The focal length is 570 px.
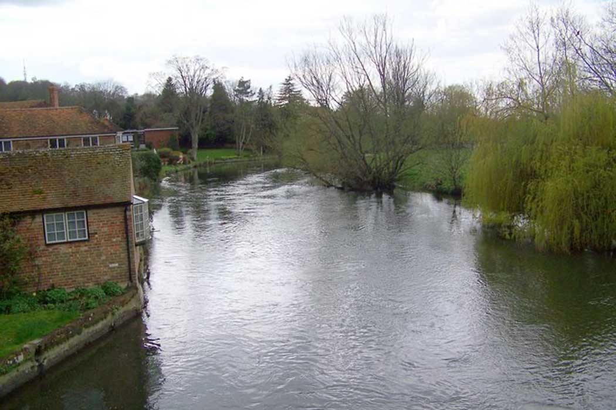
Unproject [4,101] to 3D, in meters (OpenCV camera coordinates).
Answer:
(-38.77, -13.26, 72.19)

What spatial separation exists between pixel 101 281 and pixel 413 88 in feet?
98.9

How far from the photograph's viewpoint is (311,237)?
2381 cm

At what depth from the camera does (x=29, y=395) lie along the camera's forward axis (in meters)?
10.9

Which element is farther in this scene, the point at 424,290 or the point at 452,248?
the point at 452,248

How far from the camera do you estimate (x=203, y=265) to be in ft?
64.6

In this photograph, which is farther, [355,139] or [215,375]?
[355,139]

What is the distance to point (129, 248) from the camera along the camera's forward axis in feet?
48.9

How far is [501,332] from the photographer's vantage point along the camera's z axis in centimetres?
1330

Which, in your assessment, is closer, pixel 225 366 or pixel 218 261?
pixel 225 366

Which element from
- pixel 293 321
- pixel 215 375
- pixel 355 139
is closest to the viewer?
pixel 215 375

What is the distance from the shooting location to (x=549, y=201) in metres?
19.1

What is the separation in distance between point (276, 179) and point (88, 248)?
33.5m

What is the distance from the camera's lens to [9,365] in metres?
10.8

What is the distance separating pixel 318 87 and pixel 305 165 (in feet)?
20.5

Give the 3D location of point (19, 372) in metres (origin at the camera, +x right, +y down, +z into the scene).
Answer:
(-5.63, 3.27, 11.03)

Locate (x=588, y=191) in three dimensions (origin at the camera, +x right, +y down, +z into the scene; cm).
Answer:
(933, -45, 1880)

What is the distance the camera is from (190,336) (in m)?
13.6

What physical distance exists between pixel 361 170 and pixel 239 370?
28354 mm

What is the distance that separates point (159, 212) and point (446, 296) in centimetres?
1988

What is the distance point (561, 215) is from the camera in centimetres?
1912

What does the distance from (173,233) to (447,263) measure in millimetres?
12406

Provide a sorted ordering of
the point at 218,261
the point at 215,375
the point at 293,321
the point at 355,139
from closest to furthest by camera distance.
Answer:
the point at 215,375 → the point at 293,321 → the point at 218,261 → the point at 355,139
